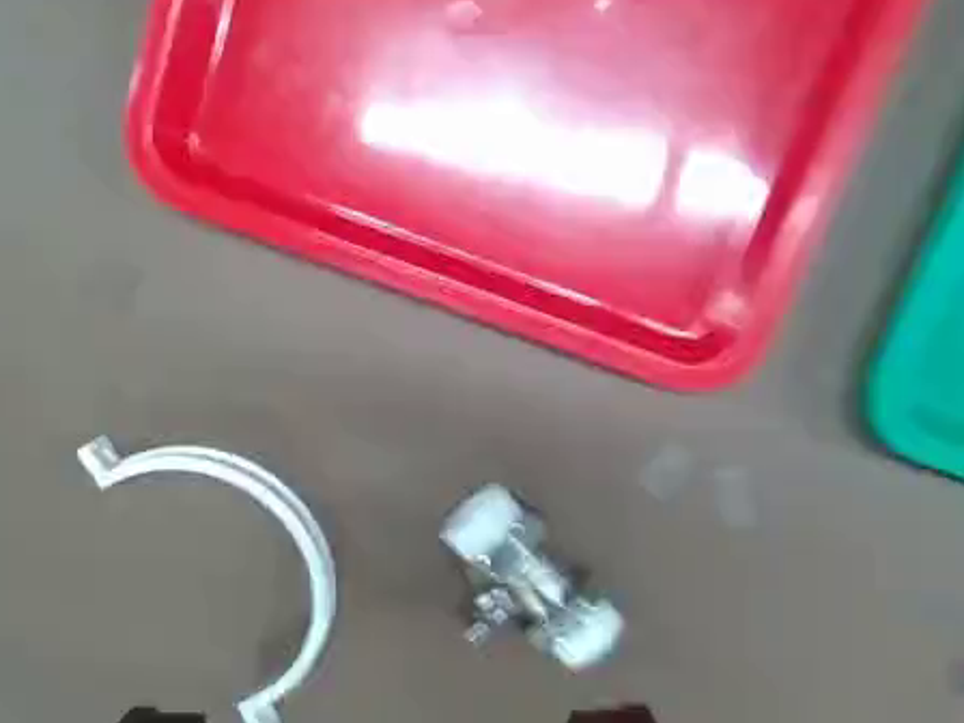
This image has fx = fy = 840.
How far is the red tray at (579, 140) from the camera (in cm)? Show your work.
Real span ≈ 34.1 cm
Opposite edges: (134, 162), (851, 162)
Apparent span = 851 - 134 = 717 px
Depth = focal length * real span / apparent span = 840 * 34.1 / 717 = 39.9 cm
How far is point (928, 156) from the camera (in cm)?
40.5
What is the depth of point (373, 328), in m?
0.445
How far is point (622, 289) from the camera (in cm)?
43.0
